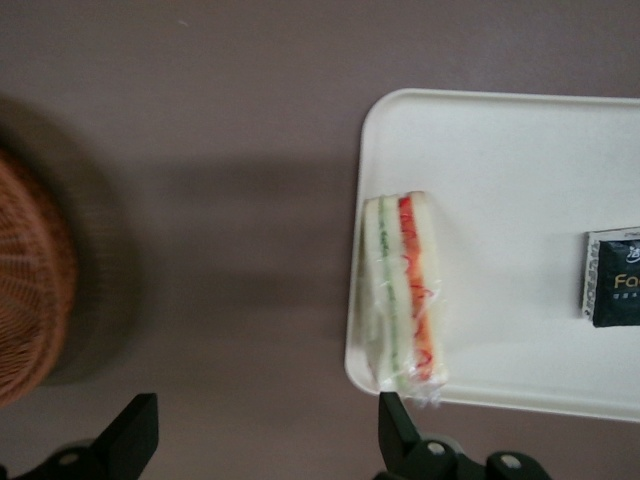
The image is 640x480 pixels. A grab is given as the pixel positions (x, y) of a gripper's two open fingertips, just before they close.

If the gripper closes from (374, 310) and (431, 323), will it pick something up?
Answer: No

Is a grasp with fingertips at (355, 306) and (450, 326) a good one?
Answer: Yes

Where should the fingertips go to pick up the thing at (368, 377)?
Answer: [[354, 311], [452, 320]]

